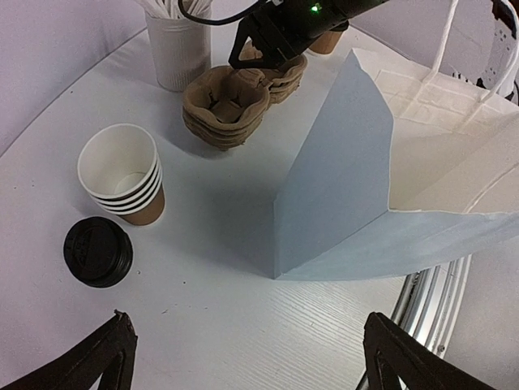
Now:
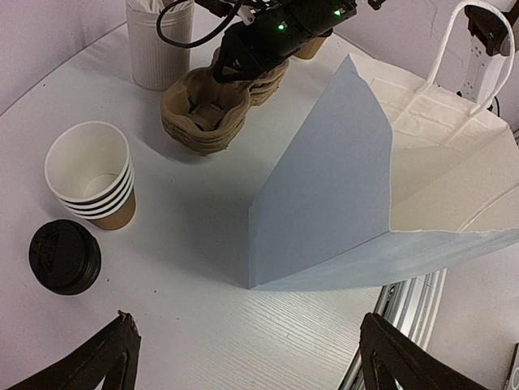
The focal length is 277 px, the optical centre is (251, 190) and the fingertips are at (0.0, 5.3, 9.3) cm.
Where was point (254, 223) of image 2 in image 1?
[278, 215]
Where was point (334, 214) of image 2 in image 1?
[345, 200]
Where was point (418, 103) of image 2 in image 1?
[426, 92]
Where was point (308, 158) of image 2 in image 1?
[322, 150]
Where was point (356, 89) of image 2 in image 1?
[360, 82]
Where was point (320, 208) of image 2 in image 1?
[334, 196]
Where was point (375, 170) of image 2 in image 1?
[377, 156]
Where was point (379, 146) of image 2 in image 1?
[382, 134]
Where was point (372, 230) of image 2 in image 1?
[374, 211]
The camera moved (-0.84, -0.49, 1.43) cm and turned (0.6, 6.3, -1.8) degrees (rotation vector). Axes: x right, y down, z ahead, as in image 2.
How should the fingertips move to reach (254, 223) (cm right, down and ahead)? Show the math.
Same point in image 1: (278, 215)
Lens distortion: small
Without the rotation = (278, 215) rotated by (-0.6, -6.3, 1.8) degrees = (247, 218)
Parallax in x = 247 - 254 = -7 px, too small to triangulate
Depth by eye: about 34.4 cm
Right of the camera = (x - centre x) * depth / focal length = (254 - 251) * 34.4 / 277 = 0.4 cm
Down from the camera = (y - centre y) * depth / focal length = (223 - 190) * 34.4 / 277 = 4.1 cm
Offset = (right, down, depth) - fingertips = (0.4, 4.1, 34.4) - (0.0, 5.3, 9.3) = (0.4, -1.2, 25.1) cm
Would closing now pinch that exact spot? no
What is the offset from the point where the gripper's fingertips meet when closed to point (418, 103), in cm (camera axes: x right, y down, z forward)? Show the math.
Same point in image 1: (426, 92)
Lens distortion: too large to triangulate
Depth by eye: about 18.1 cm
Right of the camera: about 12.9 cm
Down from the camera: about -6.7 cm
Offset = (right, down, depth) - fingertips = (12.9, -6.7, 18.1) - (0.0, 5.3, 9.3) = (12.9, -12.0, 8.8) cm
Would closing now pinch that exact spot? no
